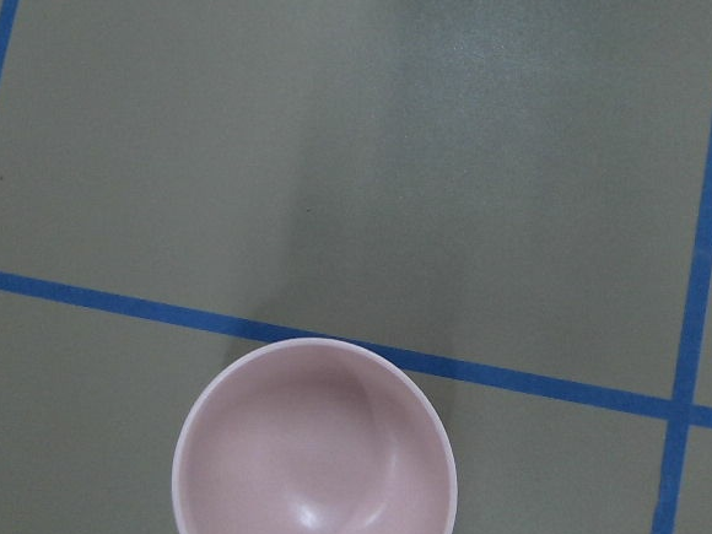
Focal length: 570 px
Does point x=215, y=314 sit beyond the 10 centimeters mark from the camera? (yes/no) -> Yes.
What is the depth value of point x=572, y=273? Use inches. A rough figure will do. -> 9 inches.
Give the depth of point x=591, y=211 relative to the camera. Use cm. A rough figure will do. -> 24 centimeters.
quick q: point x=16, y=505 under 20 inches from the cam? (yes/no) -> Yes.
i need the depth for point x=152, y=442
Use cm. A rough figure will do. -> 27 centimeters.
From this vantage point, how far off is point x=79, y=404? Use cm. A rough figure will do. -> 27 centimeters.
